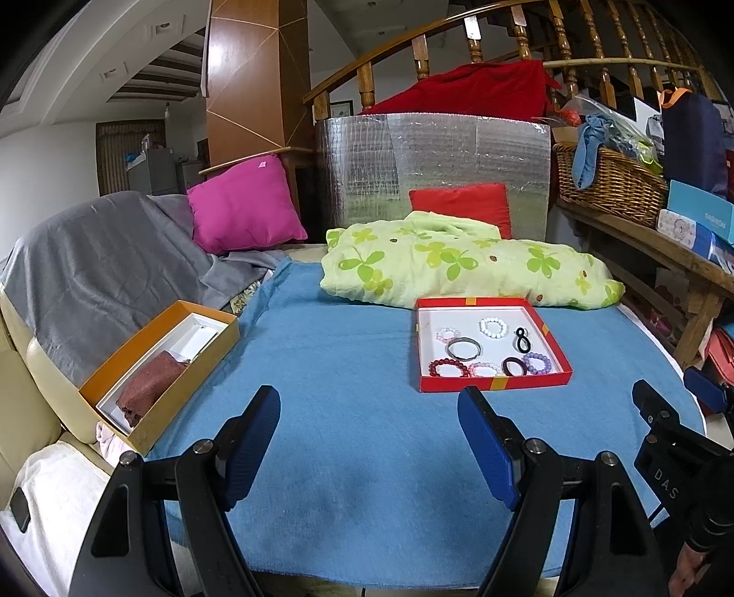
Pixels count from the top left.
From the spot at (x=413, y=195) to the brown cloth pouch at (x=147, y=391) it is 112.2 cm.
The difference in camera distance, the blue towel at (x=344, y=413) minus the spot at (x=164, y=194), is -272.9 cm.
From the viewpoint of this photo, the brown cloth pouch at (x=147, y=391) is 36.9 cm away.
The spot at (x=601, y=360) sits 41.1 cm from the camera.
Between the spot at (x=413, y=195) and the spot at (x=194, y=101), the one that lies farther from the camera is the spot at (x=194, y=101).
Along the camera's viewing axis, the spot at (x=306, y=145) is 103.3 cm out.
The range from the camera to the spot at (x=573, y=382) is 37.8 cm.
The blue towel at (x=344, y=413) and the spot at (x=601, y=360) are 50.5 cm apart.
